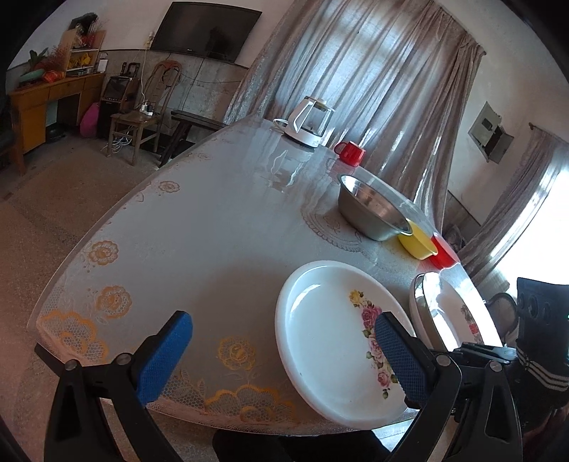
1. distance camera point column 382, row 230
332 mm
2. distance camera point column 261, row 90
1550 mm
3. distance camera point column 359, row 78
1379 mm
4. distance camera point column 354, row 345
173 mm
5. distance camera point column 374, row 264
305 mm
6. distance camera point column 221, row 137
419 mm
